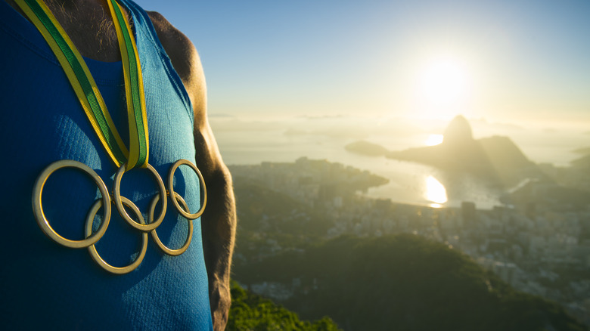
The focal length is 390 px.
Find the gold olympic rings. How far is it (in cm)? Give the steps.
Position in the image: (120, 209)
Opposite edges: (32, 209), (202, 212)
Size in the image = √((202 − 32)² + (212 − 209)²) = 170 px
Actual size ≈ 24.0 cm
Distance = focal length × actual size ÷ size in the image = 390 × 24.0 ÷ 170 = 55.1 cm
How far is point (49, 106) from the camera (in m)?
0.545
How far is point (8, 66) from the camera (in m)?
0.526
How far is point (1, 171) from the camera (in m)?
0.500
